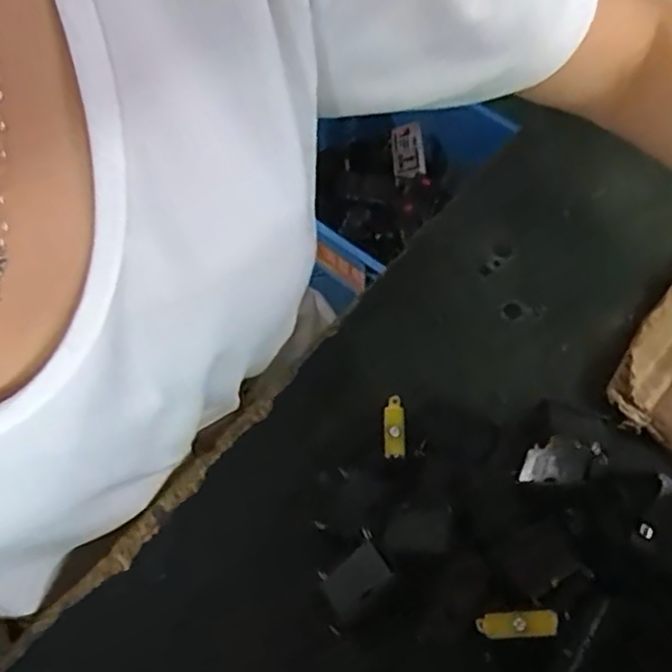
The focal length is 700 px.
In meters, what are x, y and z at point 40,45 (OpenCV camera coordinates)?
(-0.078, -0.076, 0.183)

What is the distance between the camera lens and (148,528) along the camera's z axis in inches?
12.75

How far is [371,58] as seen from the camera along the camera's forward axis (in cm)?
28.2

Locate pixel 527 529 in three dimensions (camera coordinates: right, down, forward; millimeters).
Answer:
(83, 84, 303)

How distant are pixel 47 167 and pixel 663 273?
0.351m

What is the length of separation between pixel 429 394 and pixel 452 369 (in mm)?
22

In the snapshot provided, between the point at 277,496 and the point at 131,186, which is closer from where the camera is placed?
the point at 131,186

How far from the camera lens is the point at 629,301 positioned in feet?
1.323

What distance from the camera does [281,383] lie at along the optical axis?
36.8cm

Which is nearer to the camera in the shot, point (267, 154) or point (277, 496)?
point (267, 154)

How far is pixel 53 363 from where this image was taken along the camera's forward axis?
0.722 feet

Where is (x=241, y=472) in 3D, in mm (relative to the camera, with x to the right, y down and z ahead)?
(-46, 67, 341)

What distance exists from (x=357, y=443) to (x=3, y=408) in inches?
6.85

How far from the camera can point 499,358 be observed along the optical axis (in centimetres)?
37.6

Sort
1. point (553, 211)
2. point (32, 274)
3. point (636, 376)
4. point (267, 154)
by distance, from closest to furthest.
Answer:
1. point (32, 274)
2. point (267, 154)
3. point (636, 376)
4. point (553, 211)

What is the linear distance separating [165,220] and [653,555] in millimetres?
237

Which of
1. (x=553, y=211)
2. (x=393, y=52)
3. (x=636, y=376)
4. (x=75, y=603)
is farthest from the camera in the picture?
(x=553, y=211)

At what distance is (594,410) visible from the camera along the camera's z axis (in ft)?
1.152

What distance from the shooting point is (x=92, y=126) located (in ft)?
0.660

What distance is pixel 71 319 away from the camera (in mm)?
219

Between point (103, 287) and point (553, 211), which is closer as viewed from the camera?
point (103, 287)

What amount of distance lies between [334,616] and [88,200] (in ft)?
0.642

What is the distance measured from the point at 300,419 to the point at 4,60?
22.2cm
